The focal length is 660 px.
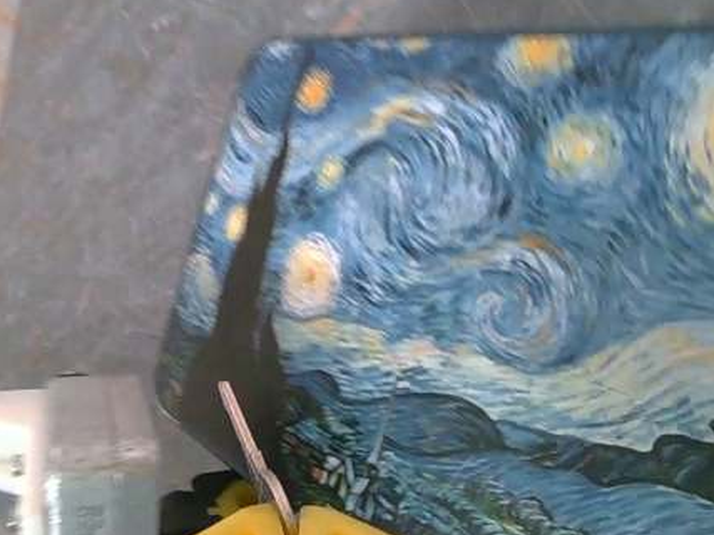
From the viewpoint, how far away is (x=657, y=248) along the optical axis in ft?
0.404

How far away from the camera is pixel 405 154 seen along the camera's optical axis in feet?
0.543

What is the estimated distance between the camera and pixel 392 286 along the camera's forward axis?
0.161 meters

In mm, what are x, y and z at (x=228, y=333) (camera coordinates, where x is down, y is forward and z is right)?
(20, 199, -40)

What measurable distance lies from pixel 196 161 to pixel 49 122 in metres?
0.232

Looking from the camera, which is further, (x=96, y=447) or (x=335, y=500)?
(x=335, y=500)

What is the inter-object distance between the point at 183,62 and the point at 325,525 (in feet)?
1.191

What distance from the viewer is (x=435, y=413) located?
0.147m

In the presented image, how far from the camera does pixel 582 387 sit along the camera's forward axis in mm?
127

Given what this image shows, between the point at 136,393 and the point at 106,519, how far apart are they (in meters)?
0.033

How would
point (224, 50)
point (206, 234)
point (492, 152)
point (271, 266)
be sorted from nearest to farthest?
point (492, 152) < point (271, 266) < point (206, 234) < point (224, 50)

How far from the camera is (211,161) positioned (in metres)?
0.354

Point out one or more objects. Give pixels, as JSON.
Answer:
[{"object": "thin silver key", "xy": [253, 448]}]

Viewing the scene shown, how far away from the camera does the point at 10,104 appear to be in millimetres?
596

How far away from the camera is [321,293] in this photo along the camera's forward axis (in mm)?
176

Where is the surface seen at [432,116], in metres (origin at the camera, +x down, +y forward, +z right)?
(-0.036, 0.162, 0.018)

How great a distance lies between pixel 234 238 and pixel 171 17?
0.269m

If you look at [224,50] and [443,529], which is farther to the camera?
[224,50]
